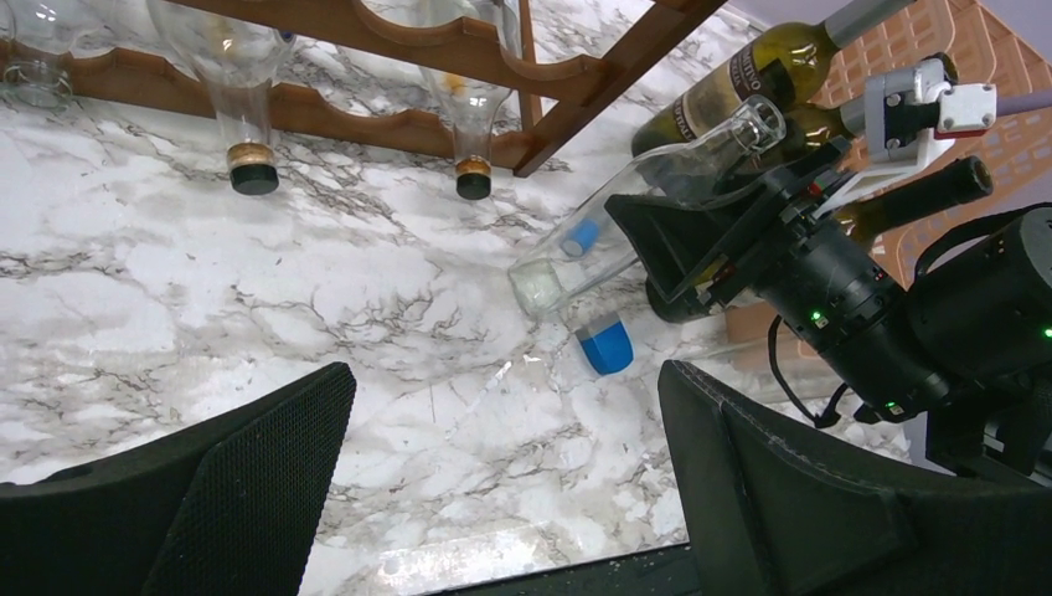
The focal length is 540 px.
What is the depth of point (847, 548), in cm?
6.6
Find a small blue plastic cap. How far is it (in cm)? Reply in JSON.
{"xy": [604, 340], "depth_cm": 50.2}
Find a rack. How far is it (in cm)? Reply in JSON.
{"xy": [129, 77], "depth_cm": 34.4}
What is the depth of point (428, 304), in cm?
44.5
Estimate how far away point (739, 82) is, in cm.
48.9
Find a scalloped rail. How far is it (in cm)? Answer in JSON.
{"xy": [458, 46], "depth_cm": 34.9}
